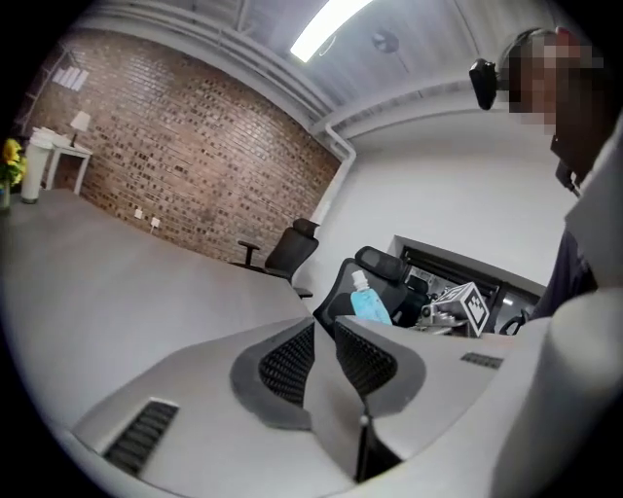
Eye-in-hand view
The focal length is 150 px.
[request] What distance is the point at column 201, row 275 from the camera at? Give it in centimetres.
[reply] 39.6 cm.
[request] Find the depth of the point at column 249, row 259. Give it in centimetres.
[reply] 146.1 cm.
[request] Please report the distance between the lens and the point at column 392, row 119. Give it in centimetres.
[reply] 106.3 cm.
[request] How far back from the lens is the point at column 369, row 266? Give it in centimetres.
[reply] 103.9 cm.
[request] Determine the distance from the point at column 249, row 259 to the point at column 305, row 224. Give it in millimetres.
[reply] 706 mm.
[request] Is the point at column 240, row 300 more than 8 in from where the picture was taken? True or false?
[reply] True.
